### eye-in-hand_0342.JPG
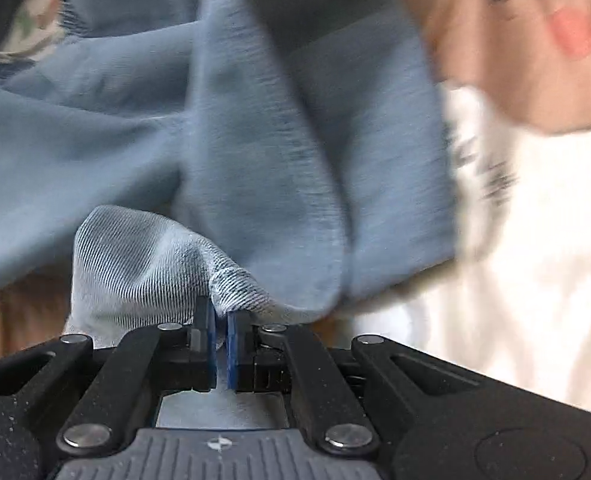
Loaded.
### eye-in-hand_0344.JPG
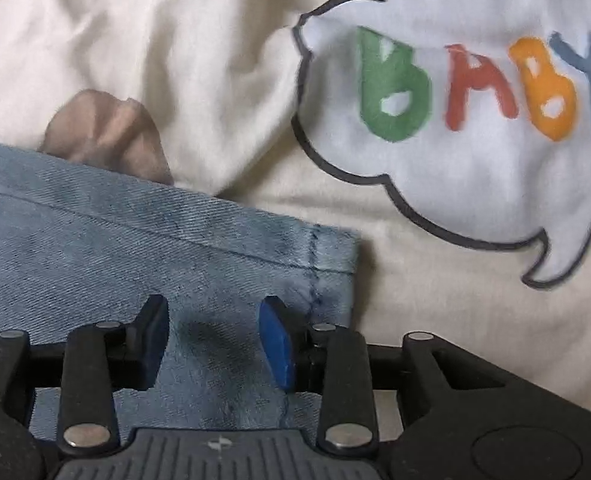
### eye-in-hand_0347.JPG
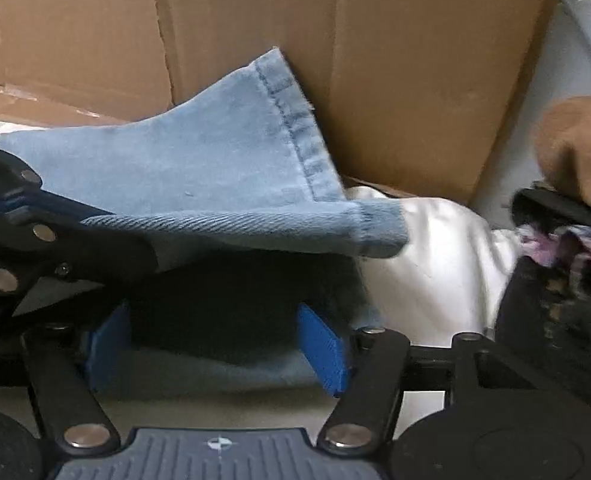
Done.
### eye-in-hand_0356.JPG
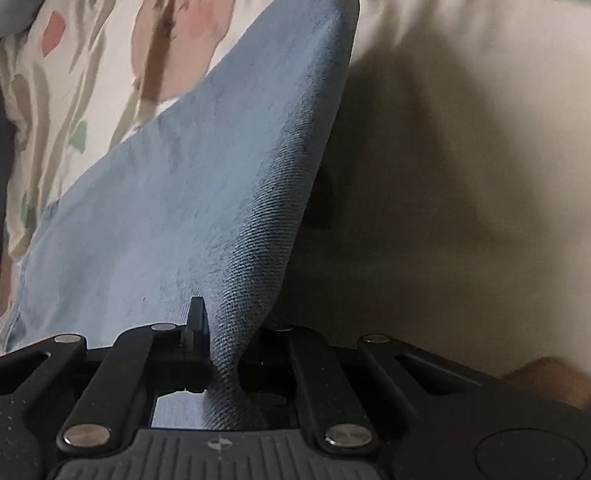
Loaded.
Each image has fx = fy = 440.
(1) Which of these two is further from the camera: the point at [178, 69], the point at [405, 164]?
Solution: The point at [178, 69]
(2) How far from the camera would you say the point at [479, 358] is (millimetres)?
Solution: 179 millimeters
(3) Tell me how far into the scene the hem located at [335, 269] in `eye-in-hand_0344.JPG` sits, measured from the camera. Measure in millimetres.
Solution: 159 millimeters
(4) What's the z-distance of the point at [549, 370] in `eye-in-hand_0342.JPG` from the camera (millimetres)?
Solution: 191 millimeters
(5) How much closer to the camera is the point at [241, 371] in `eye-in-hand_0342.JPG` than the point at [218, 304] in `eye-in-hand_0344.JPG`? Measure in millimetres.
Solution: 72 millimeters
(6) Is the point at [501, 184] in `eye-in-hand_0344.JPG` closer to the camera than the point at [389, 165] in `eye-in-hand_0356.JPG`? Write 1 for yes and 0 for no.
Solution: 1
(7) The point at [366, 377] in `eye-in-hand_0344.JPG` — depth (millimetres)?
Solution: 78 millimeters
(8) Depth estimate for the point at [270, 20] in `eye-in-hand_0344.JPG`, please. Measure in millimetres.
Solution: 162 millimeters
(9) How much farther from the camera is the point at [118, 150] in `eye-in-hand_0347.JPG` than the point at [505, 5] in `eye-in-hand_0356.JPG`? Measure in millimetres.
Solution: 88 millimeters
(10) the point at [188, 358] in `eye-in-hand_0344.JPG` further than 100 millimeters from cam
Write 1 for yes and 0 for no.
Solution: 1
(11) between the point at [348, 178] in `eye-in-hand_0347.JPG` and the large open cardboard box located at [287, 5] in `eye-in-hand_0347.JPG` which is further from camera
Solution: The point at [348, 178] in `eye-in-hand_0347.JPG`
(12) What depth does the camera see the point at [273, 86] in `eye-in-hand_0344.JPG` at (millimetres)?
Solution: 159 millimeters
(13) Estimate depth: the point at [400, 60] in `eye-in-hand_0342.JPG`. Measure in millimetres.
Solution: 239 millimeters
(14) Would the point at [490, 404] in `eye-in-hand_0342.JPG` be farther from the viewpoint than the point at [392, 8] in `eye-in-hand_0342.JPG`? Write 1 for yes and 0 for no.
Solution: 0
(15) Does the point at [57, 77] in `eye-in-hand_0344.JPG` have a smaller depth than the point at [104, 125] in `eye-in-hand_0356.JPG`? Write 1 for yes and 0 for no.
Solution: 1
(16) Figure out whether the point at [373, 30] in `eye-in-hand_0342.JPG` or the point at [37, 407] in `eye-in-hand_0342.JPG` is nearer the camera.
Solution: The point at [37, 407] in `eye-in-hand_0342.JPG`
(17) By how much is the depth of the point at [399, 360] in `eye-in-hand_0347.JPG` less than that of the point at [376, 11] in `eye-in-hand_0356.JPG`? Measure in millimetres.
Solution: 149 millimeters
